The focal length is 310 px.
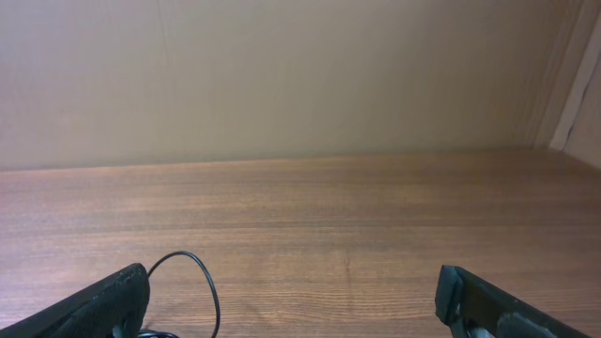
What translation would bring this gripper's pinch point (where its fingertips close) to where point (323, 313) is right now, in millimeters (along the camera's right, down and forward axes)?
(26, 106, 200)

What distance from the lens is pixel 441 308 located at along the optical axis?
97 millimetres

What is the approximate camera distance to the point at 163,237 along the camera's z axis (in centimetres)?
41.3

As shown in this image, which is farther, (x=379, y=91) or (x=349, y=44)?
(x=379, y=91)

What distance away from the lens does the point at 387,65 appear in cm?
56.6

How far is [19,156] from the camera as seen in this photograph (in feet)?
2.088

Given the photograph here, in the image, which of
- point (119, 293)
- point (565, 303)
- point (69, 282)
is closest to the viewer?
point (119, 293)

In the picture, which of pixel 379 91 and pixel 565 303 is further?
pixel 379 91

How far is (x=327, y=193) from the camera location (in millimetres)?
496

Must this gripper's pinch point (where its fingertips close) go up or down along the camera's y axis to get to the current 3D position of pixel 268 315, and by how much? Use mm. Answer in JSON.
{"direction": "down", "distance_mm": 109}

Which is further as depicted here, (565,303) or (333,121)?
(333,121)

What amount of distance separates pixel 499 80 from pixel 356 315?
1.761ft

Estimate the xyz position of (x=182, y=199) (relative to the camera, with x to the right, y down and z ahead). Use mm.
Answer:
(-189, 52, 501)

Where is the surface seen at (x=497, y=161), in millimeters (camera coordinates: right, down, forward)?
(381, -14, 576)

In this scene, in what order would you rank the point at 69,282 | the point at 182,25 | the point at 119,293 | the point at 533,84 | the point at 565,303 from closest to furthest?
the point at 119,293, the point at 565,303, the point at 69,282, the point at 182,25, the point at 533,84

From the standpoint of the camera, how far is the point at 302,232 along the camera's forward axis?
1.346 feet

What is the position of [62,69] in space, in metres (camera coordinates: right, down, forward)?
(-0.438, -0.183, 0.561)

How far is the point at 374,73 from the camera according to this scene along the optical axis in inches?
22.53

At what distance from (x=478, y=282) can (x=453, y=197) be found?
1.424ft

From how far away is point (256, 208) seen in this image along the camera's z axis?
465 mm

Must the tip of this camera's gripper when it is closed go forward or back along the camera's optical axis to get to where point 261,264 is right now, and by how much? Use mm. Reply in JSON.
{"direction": "forward", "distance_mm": 264}

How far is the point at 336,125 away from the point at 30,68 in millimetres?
585

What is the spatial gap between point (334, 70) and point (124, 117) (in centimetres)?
42.4

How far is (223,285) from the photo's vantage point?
1.087ft

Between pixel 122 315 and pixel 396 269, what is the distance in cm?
31.4

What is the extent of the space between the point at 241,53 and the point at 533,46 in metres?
0.535

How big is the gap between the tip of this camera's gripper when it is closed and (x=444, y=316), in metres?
0.047
